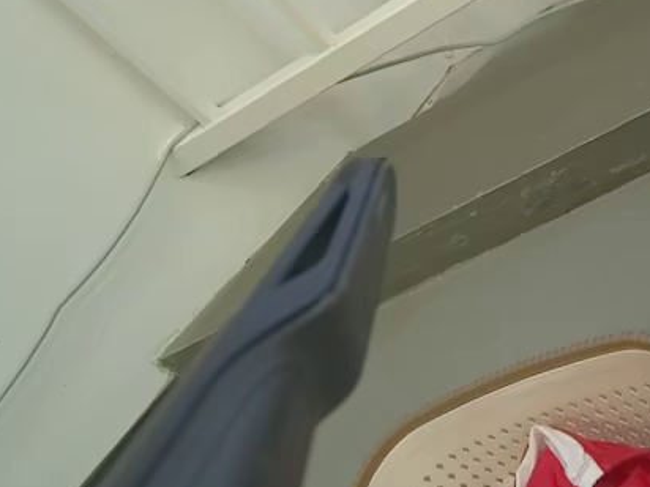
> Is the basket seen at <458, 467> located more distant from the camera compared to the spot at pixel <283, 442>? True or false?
true
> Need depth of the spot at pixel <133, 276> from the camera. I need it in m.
approximately 1.101 metres
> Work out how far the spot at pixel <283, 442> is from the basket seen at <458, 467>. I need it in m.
approximately 0.569 metres
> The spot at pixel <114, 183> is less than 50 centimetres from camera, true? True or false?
false
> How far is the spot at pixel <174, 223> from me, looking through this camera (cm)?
approximately 110.0 centimetres
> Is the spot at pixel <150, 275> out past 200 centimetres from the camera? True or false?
false
